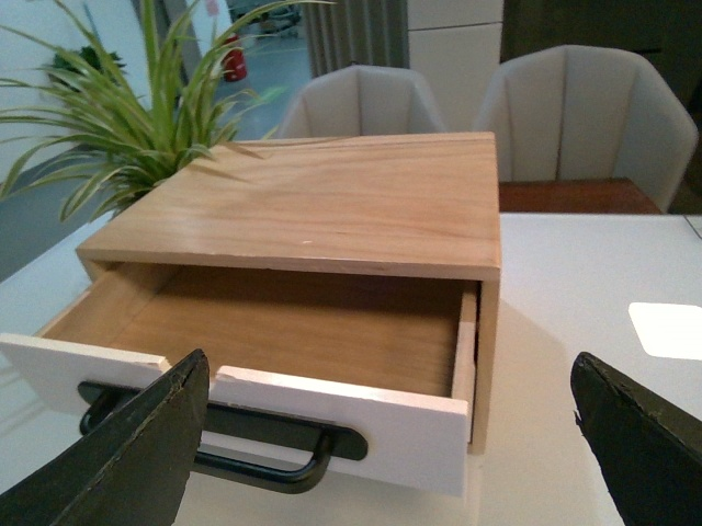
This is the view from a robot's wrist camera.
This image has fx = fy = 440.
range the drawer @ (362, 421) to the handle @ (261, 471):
6.0 cm
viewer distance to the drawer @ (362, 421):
23.2 cm
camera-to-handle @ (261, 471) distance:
23.1 cm
